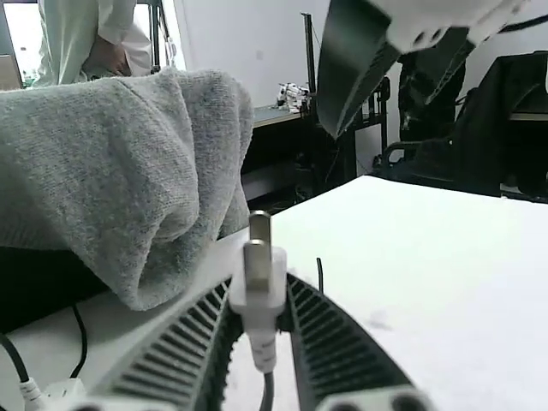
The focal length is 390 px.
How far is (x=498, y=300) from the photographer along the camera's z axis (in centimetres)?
35.1

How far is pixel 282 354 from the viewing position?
12.68 inches

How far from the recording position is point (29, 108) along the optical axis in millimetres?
336

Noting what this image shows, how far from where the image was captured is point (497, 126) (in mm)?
1490

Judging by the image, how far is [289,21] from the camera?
256.2cm

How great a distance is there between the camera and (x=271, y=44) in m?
2.64

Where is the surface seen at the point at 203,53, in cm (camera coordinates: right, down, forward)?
(-44.2, -104.1, 273.4)

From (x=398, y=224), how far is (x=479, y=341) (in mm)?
214

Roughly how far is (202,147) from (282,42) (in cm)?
239.8

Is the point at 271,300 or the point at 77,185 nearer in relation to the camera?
the point at 271,300

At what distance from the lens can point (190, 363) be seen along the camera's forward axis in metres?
0.09

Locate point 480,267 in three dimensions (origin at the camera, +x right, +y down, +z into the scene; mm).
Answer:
(219, 67, 399)

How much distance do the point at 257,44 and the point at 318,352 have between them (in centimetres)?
279.0

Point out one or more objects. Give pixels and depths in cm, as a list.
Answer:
- two-prong plug [254, 256]: 11.2 cm

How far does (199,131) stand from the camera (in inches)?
17.55

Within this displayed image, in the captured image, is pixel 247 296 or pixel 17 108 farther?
pixel 17 108

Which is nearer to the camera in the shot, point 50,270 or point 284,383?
point 284,383

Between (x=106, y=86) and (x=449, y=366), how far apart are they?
14.67 inches
